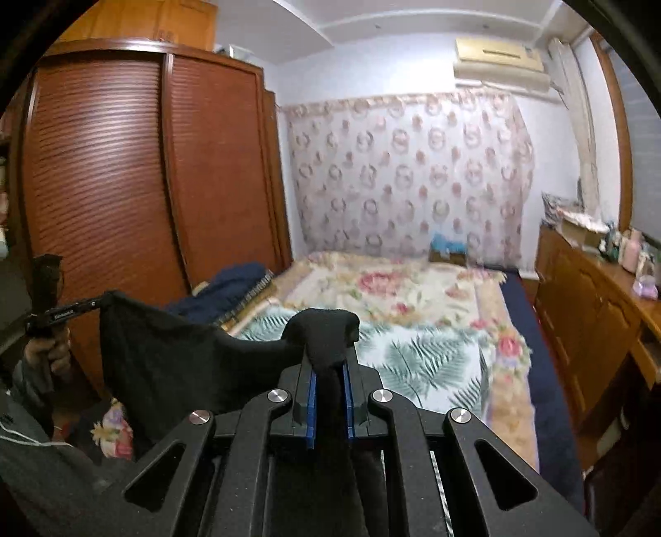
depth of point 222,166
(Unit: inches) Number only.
45.0
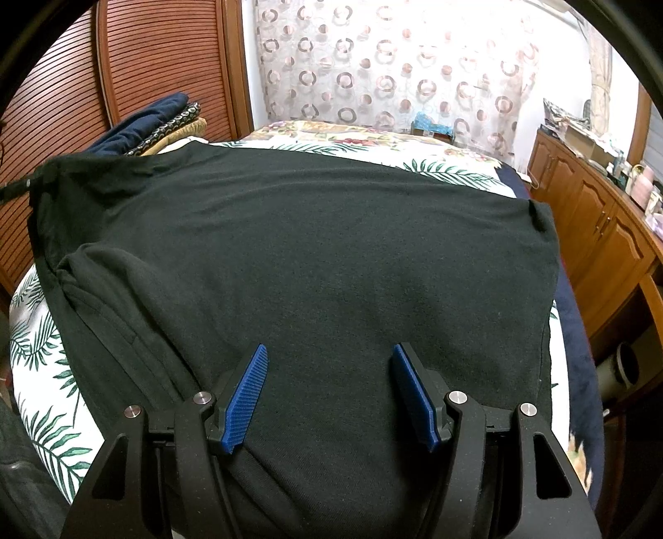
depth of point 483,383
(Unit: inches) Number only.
3.8
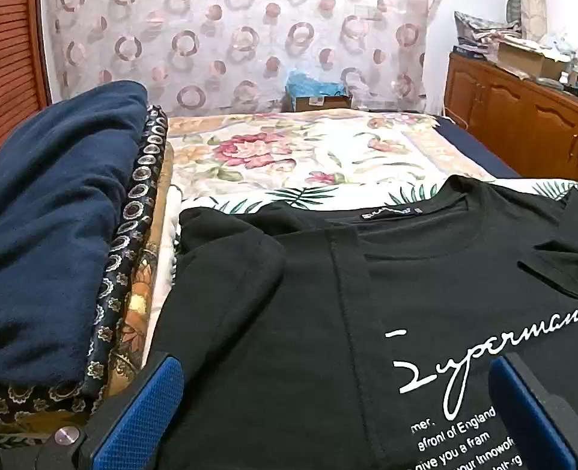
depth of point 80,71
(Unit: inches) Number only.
67.2
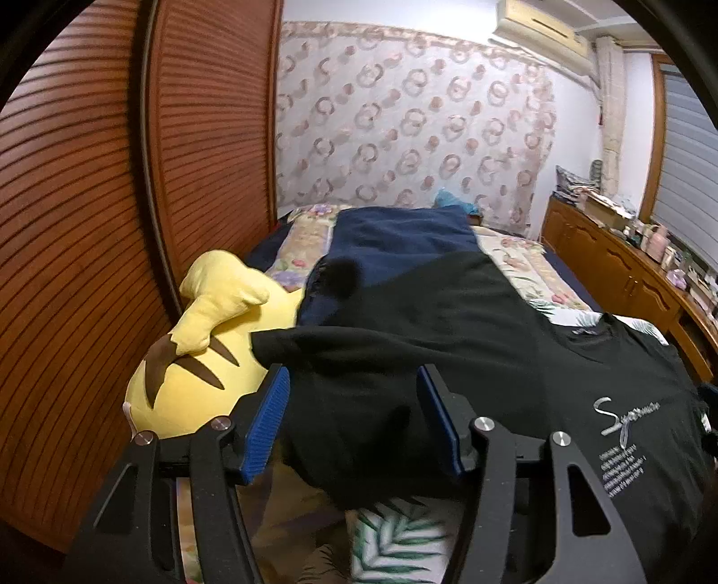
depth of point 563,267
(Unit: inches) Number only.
45.2
